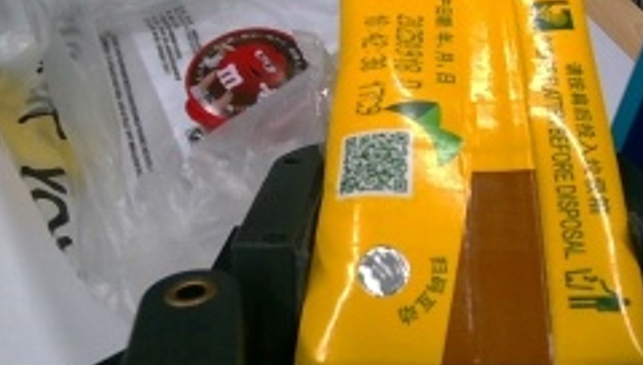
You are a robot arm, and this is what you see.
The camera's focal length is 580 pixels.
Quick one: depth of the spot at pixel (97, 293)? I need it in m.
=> 0.244 m.
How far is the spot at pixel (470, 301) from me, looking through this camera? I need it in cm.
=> 7.0 cm.
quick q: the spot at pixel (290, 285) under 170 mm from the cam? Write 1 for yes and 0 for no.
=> 1
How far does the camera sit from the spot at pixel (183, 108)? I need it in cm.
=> 38.5 cm.
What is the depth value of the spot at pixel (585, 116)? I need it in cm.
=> 8.0 cm.
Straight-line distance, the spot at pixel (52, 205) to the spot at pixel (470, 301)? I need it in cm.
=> 25.1 cm.
